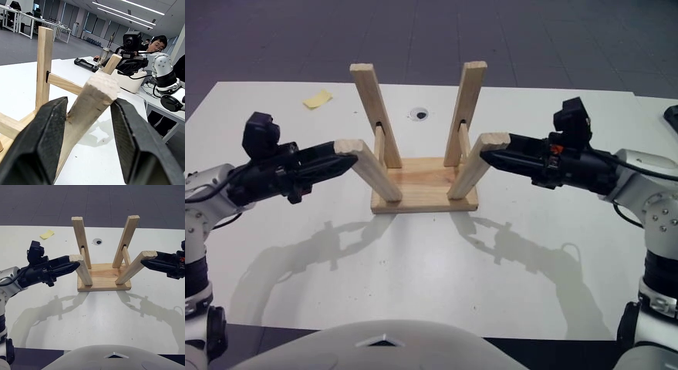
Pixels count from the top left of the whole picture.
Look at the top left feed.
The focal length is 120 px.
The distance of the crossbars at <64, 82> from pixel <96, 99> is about 138mm.
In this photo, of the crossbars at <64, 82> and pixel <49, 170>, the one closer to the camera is pixel <49, 170>.
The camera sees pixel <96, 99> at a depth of 90mm.
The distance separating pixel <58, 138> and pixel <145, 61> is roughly 347mm.
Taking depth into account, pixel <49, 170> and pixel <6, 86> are 446mm apart.
